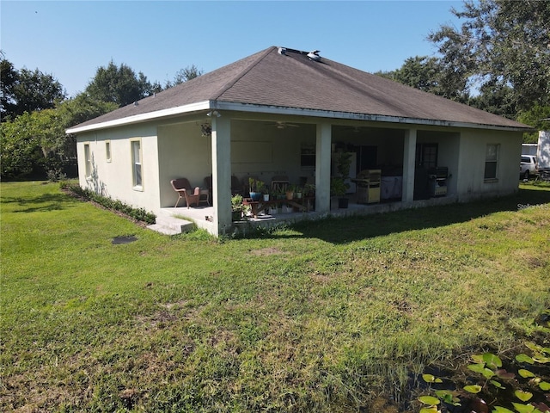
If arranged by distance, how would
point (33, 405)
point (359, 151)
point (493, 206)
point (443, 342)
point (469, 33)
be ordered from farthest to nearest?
point (469, 33) → point (359, 151) → point (493, 206) → point (443, 342) → point (33, 405)

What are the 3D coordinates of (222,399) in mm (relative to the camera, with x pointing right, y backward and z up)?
(-414, -2908, -1511)

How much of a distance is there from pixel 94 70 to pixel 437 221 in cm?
5006

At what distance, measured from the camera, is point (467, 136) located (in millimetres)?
12648

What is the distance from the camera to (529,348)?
12.9ft

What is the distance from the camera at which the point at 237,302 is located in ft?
15.0

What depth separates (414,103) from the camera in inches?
496

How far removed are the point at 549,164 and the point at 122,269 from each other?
25.7 meters

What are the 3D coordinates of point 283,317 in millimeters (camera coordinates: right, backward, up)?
(93, -4242, -1262)

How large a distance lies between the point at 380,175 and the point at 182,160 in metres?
5.64

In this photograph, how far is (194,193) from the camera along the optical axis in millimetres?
9930

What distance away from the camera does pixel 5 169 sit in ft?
43.0

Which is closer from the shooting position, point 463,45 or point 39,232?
point 39,232

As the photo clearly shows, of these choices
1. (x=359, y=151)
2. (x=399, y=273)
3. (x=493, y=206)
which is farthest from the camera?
(x=359, y=151)

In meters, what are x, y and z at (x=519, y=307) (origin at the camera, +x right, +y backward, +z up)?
(3.16, -4.80, -1.31)

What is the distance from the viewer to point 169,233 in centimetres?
808

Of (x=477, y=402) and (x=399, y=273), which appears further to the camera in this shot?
(x=399, y=273)

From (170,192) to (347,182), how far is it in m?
6.09

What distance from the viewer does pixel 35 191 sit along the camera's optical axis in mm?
16844

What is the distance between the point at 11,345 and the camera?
11.8ft

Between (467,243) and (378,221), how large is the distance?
2.19 metres

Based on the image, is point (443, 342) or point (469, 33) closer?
point (443, 342)

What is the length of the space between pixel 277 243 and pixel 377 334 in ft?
11.5
